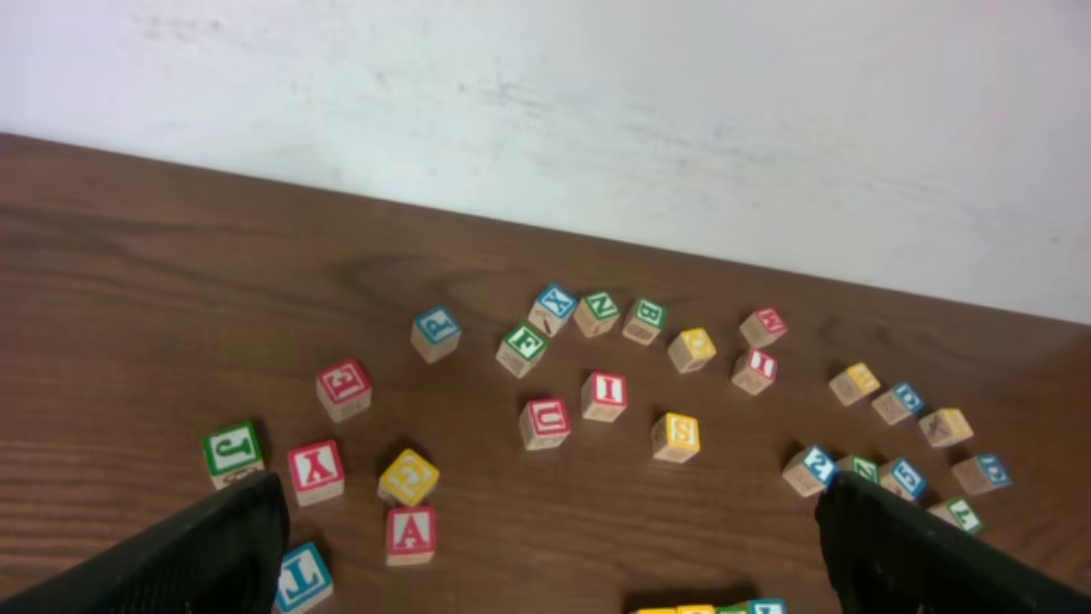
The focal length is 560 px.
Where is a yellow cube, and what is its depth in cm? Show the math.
Location: (411, 476)
Edges: (389, 502), (425, 461)
Size in pixels = sqrt((425 - 389)**2 + (502 - 461)**2) = 55 px
Real size ~ 3.5 cm
Depth = focal length * real size / size in pixels = 560 * 3.5 / 55 = 35.6 cm
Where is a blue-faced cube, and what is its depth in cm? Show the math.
Location: (437, 331)
Edges: (421, 315), (450, 353)
Size in pixels = sqrt((450 - 421)**2 + (353 - 315)**2) = 48 px
Real size ~ 4.0 cm
Depth = focal length * real size / size in pixels = 560 * 4.0 / 48 = 46.7 cm
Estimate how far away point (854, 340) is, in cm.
65.6
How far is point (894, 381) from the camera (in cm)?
63.4
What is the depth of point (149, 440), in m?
0.37
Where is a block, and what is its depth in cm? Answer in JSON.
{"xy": [232, 451], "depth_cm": 35.7}
